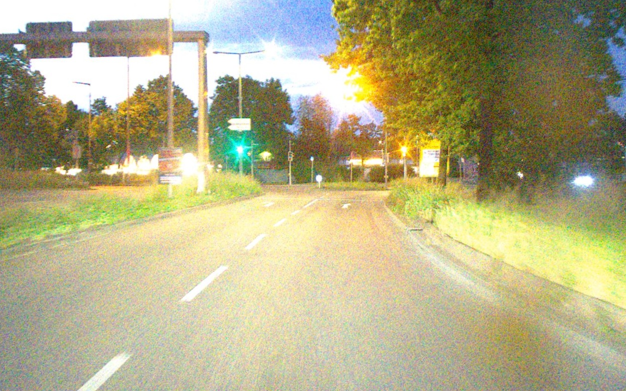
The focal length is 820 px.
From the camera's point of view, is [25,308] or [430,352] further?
[25,308]

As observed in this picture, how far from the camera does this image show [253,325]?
7958mm

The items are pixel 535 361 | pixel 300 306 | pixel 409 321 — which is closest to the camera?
pixel 535 361

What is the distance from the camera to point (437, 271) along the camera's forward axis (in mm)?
12316

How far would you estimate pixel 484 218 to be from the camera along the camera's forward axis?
12.9 m

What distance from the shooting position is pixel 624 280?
24.8 feet

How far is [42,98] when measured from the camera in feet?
225

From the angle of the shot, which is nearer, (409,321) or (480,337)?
(480,337)

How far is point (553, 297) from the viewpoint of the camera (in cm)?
867

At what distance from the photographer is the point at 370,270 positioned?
1227 cm

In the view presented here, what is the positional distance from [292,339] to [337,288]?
2.99 m

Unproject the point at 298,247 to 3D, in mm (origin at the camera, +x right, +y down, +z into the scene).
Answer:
(-275, 947, 15645)

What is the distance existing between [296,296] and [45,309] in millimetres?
2863

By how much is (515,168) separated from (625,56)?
5529 centimetres

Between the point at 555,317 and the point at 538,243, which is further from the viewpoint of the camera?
the point at 538,243

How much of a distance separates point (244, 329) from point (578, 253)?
145 inches

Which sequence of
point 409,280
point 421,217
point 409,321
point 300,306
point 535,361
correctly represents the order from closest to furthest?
point 535,361
point 409,321
point 300,306
point 409,280
point 421,217

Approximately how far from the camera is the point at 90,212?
16963 mm

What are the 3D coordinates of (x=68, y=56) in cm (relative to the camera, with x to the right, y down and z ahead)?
(-1129, -615, 3750)

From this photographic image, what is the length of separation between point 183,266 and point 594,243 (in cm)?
621

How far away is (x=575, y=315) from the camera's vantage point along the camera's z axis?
8.02 meters

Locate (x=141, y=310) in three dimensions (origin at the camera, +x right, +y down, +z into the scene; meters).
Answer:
(-1.79, 1.14, 8.60)

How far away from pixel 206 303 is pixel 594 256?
4150mm
